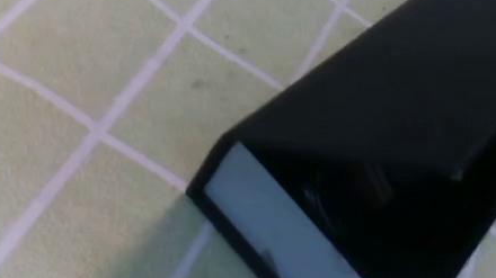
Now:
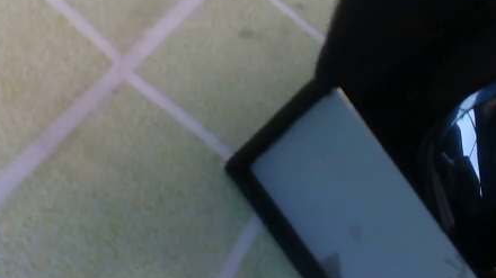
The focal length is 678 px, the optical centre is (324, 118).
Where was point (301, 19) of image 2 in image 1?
[246, 62]
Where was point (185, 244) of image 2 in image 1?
[148, 257]
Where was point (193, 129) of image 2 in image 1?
[154, 170]
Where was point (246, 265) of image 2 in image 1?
[196, 266]
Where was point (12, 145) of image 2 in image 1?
[21, 204]
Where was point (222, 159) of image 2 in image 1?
[178, 188]
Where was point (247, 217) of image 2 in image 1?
[199, 228]
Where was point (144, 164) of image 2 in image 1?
[117, 203]
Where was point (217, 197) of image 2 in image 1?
[173, 219]
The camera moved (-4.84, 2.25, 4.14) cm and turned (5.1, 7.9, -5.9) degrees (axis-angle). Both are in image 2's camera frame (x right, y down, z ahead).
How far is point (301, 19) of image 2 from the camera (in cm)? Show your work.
In image 1: (246, 62)
Lens distortion: small
Without the rotation = (246, 62) rotated by (-5.1, -7.9, 5.9) degrees = (153, 109)
Disparity in x = 153 - 301 = -148 px
Pixels from centre = 153 - 324 = -171 px
Depth = (focal length * move right - pixels from centre * move ahead) / disparity = (678 * (-4.84) - (-171) * 4.14) / (-148) = (-3281.52 - (-707.94)) / (-148) = -2573.58 / (-148) = 17.4 cm
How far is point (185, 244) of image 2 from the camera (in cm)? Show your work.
In image 1: (148, 257)
Lens distortion: small
Without the rotation = (148, 257) rotated by (-5.1, -7.9, 5.9) degrees = (21, 304)
Disparity in x = 21 - 185 = -164 px
Pixels from centre = 21 - 324 = -303 px
Depth = (focal length * move right - pixels from centre * move ahead) / disparity = (678 * (-4.84) - (-303) * 4.14) / (-164) = (-3281.52 - (-1254.42)) / (-164) = -2027.1 / (-164) = 12.4 cm
